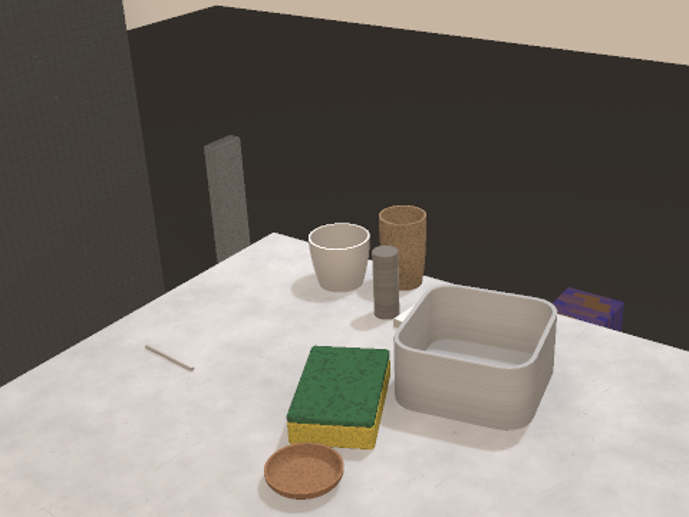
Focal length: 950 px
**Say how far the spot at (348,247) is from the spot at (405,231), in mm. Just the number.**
94

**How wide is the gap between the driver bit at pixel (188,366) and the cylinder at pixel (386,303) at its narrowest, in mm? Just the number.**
191

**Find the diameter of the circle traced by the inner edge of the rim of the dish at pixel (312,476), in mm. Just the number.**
57

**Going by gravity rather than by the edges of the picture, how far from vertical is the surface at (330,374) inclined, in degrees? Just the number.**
90

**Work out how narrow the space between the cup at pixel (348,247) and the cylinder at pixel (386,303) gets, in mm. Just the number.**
41

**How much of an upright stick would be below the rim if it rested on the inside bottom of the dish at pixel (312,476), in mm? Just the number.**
9

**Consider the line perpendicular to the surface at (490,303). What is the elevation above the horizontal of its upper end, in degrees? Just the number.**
0

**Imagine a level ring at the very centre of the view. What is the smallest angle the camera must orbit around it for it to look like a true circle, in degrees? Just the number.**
63

